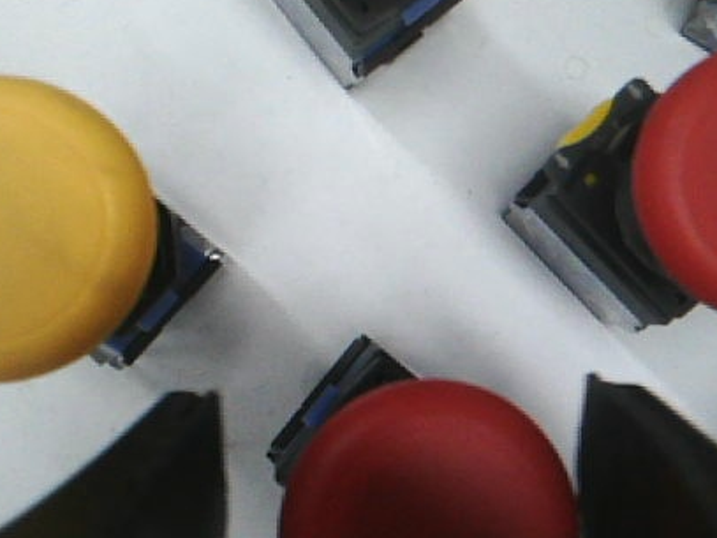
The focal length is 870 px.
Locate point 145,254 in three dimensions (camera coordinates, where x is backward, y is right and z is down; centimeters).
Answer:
(-11.1, -2.7, -0.2)

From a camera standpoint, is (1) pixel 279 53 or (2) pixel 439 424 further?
(1) pixel 279 53

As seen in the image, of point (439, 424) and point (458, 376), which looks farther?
point (458, 376)

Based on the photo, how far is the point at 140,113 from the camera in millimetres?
184

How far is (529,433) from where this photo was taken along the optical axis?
0.366 feet

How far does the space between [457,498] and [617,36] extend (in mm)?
124

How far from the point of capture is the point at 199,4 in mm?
186

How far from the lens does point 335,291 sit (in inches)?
7.29

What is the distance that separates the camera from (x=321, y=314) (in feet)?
0.606

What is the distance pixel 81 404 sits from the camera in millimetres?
181

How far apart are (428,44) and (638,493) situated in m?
0.124

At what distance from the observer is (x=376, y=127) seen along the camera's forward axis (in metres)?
0.187

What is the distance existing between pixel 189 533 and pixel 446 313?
10.6 cm

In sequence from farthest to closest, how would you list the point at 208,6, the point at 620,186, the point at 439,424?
the point at 208,6 > the point at 620,186 > the point at 439,424

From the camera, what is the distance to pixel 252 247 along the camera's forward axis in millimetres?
184

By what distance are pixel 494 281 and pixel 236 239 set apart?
56 mm

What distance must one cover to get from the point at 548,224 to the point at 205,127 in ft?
0.246

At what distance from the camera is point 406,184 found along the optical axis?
0.613 ft

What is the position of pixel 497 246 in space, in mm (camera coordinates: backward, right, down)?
(-188, 30, -5)

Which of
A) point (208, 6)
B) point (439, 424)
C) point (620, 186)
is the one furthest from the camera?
point (208, 6)

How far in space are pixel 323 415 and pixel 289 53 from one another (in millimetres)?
79

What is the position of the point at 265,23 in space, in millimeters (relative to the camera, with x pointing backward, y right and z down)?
(-186, -20, -53)

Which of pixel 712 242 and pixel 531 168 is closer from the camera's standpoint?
pixel 712 242
